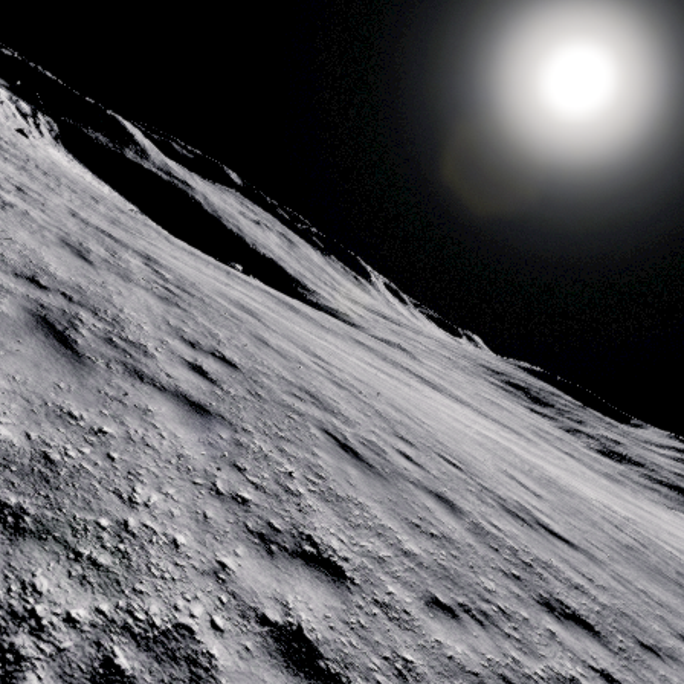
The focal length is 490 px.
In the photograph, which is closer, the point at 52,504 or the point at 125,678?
the point at 125,678

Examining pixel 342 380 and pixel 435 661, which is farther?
pixel 342 380

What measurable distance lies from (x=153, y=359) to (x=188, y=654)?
394cm

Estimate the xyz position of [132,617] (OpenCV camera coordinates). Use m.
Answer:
(-1.12, 1.47, 2.45)

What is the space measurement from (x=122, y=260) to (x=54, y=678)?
9284 mm

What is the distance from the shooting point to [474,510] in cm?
797

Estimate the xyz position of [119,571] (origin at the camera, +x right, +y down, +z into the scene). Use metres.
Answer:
(-1.29, 1.34, 2.66)

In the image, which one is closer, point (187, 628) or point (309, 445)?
point (187, 628)

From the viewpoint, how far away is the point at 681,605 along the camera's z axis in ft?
33.6

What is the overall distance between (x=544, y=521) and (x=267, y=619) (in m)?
8.55

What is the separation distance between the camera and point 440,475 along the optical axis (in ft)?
28.7

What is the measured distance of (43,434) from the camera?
3.33m

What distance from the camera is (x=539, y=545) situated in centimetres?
830

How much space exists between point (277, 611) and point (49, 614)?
147 centimetres

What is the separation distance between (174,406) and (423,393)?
38049 millimetres

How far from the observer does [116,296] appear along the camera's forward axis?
7122 mm

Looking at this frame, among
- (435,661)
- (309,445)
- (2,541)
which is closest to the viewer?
(2,541)

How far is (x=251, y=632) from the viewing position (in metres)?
2.87

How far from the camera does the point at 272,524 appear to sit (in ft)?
13.4

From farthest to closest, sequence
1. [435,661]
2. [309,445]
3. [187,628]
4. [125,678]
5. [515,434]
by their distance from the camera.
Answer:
[515,434] > [309,445] > [435,661] > [187,628] > [125,678]

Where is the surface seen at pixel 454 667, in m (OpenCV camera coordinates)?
(0.85, 2.52, 3.79)

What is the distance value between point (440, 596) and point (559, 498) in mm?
10800

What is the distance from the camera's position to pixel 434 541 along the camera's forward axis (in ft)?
19.2
